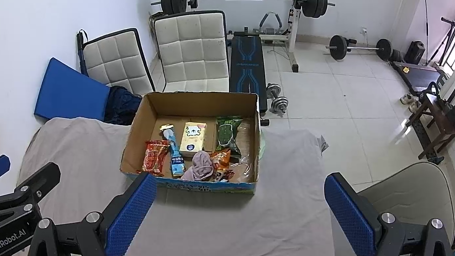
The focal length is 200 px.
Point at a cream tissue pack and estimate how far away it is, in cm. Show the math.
Position in the image: (193, 140)
Edge pixels: (189, 157), (196, 122)
Size in the image = √((196 − 189)² + (157 − 122)²) = 36 px
Physical size ≈ 10.0 cm
Distance = focal length × physical size / size in the image = 200 × 10.0 / 36 = 55.6 cm
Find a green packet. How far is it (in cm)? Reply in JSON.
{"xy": [227, 134], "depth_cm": 54.1}
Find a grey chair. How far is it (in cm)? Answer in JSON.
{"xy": [406, 195], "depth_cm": 47.5}
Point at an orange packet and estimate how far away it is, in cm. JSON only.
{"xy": [220, 159], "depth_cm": 49.4}
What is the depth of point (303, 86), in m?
1.769
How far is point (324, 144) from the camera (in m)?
0.635
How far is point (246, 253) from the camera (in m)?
0.397
